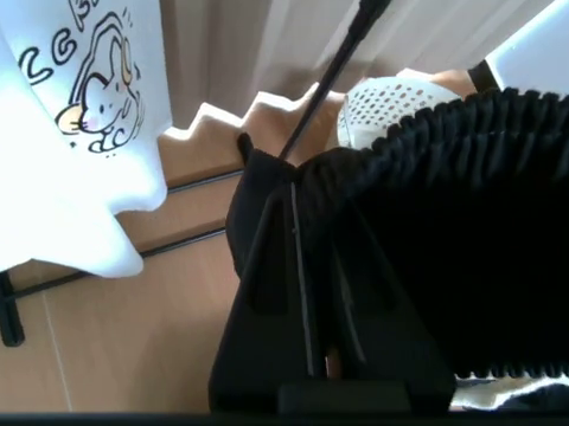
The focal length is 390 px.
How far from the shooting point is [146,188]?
73.1 centimetres

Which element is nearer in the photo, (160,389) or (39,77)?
(39,77)

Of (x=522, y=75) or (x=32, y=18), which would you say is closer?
(x=32, y=18)

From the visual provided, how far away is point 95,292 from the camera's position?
3.596 feet

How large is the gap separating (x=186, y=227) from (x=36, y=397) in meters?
0.599

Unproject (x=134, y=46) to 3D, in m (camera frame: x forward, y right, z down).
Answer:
(0.500, -0.197, -0.220)

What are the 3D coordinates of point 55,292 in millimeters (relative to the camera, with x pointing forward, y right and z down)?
(1074, -650, 227)

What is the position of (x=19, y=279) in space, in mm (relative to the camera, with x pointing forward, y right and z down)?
(1041, -730, 185)

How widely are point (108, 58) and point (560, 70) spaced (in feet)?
4.554

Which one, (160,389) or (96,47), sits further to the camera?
(160,389)

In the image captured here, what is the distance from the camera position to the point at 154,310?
1.115m

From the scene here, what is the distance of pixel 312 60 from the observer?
1086 millimetres

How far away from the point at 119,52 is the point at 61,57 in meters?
0.110

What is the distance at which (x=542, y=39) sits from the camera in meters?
1.266

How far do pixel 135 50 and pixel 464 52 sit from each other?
4.240 feet

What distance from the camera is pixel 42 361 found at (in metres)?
1.024

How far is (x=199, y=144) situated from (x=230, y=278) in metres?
0.445

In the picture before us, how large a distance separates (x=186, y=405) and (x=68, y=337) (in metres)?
0.379

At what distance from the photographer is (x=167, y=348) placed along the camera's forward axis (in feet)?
3.582

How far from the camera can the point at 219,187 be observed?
1226 millimetres

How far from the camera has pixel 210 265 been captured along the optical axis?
46.49 inches
